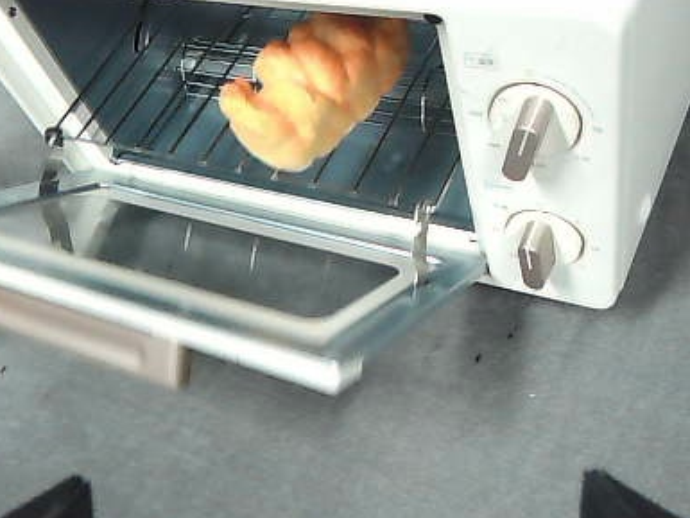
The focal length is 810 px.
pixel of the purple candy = not in this picture
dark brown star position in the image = no dark brown star visible
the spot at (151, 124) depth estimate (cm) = 55.0
